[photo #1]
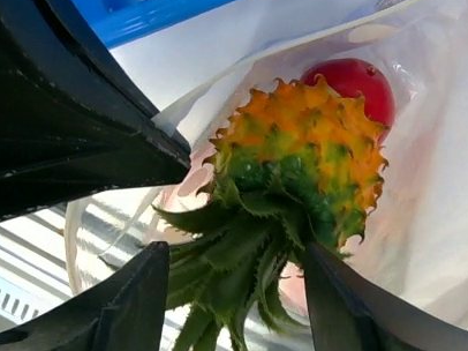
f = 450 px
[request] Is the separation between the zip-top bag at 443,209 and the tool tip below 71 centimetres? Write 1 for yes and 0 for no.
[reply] 1
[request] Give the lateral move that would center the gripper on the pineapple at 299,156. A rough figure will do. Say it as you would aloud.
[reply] right three centimetres
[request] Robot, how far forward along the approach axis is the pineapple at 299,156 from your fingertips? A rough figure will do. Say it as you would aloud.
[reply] seven centimetres
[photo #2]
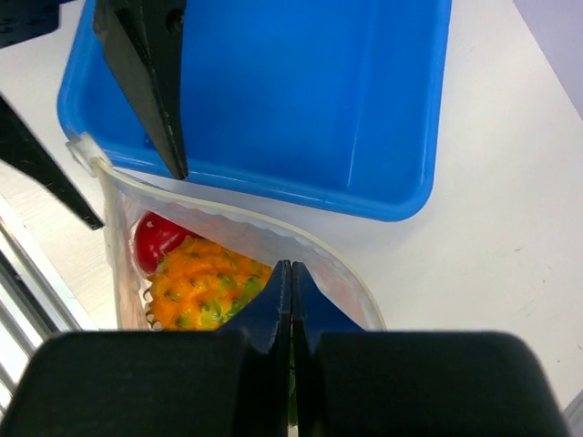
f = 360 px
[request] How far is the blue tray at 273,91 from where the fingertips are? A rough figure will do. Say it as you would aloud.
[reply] thirty-two centimetres
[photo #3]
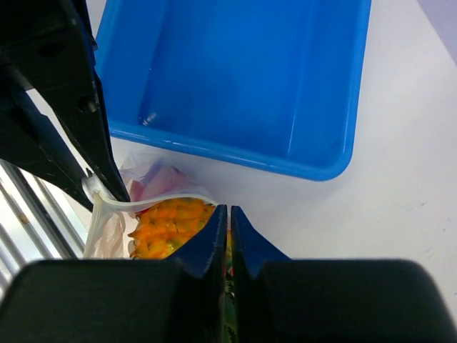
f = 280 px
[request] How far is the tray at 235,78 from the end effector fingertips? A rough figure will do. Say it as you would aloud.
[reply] thirty-four centimetres
